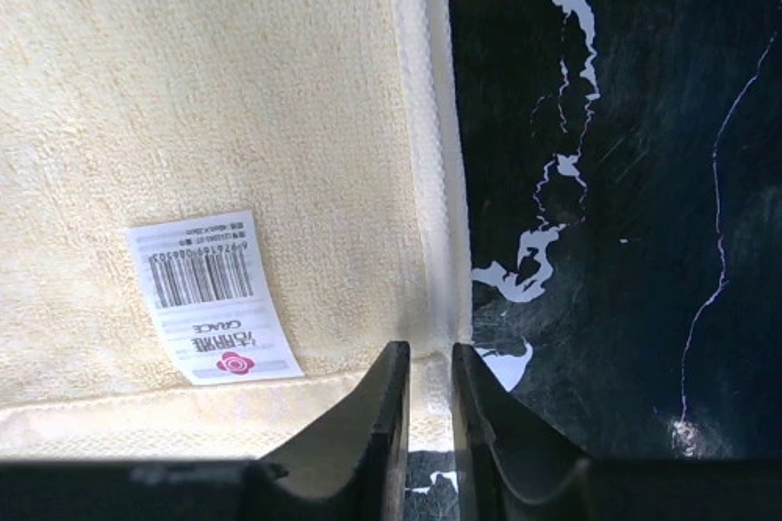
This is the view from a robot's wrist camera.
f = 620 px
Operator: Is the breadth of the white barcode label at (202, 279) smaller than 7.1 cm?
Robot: Yep
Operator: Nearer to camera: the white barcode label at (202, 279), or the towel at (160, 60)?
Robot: The towel is closest.
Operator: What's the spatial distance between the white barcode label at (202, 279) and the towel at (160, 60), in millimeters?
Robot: About 48 mm apart.
